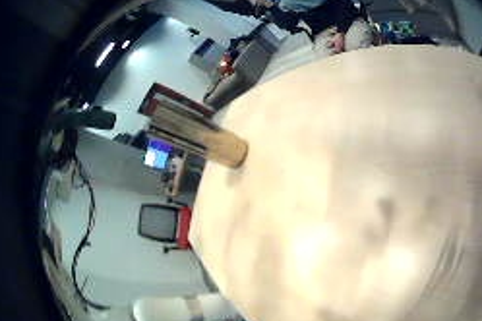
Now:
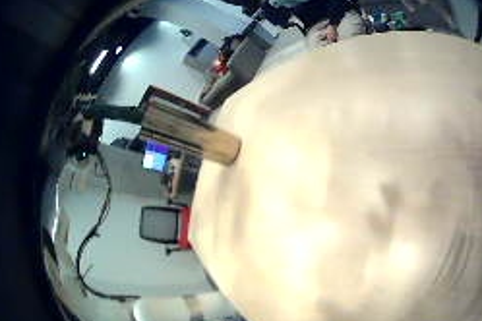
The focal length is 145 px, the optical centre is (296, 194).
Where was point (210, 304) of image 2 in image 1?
[210, 305]
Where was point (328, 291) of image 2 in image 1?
[326, 295]
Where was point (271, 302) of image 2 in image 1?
[271, 305]
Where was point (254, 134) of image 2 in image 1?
[260, 138]
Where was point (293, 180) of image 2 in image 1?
[296, 188]
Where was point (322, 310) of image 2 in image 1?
[320, 314]
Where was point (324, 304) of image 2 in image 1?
[322, 308]
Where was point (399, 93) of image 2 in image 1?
[402, 107]
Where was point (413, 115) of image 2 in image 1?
[414, 129]
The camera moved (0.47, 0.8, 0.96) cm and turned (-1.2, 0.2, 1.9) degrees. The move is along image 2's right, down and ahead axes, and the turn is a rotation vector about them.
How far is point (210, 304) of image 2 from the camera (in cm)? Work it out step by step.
In image 1: (210, 305)
Lens distortion: too large to triangulate
Depth by eye ≈ 31.7 cm
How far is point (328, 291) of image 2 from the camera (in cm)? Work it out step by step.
In image 1: (326, 295)
Lens distortion: too large to triangulate
Depth by eye ≈ 18.7 cm
